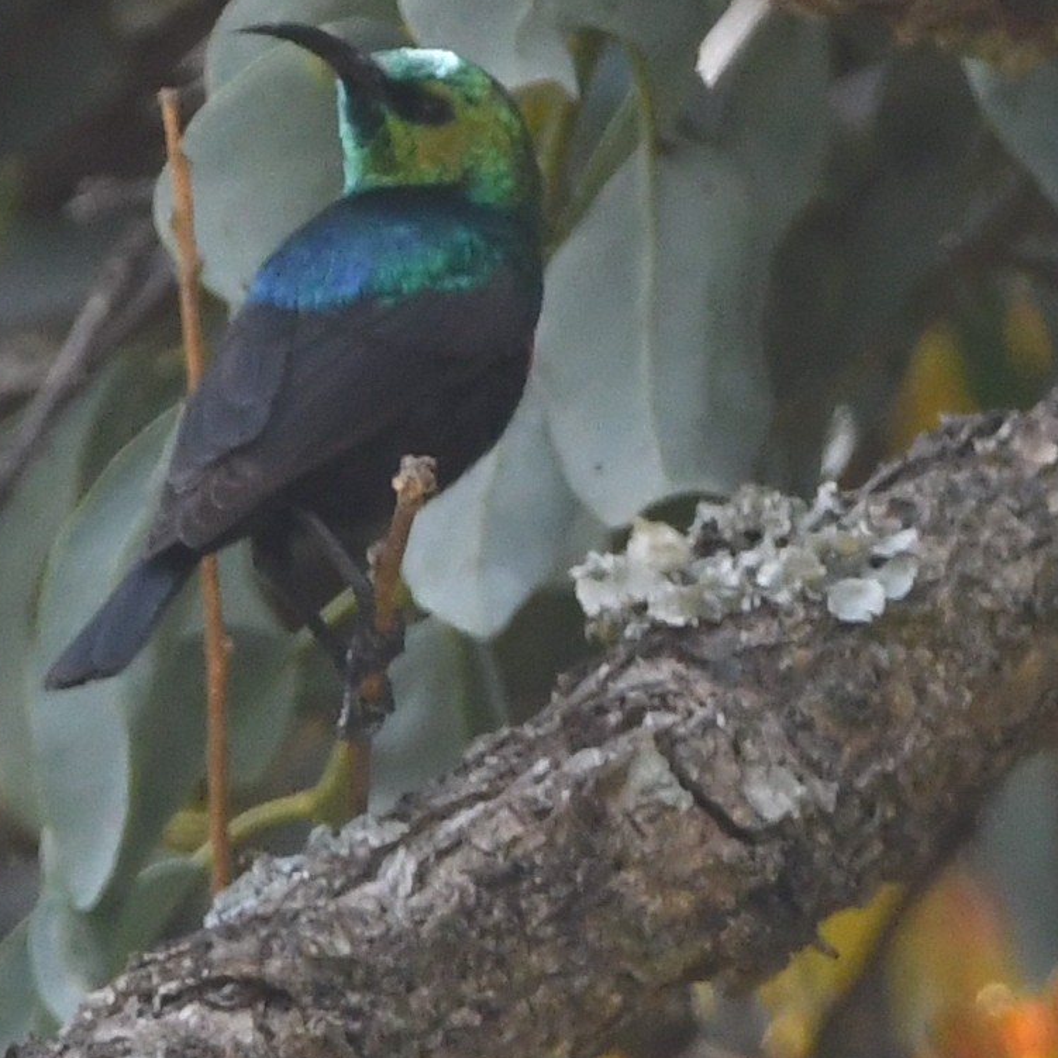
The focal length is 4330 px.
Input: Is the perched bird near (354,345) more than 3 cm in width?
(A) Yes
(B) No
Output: (A) Yes
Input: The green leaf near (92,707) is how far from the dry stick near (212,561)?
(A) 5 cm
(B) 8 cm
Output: (A) 5 cm
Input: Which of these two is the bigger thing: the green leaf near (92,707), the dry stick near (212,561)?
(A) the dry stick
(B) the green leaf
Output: (A) the dry stick
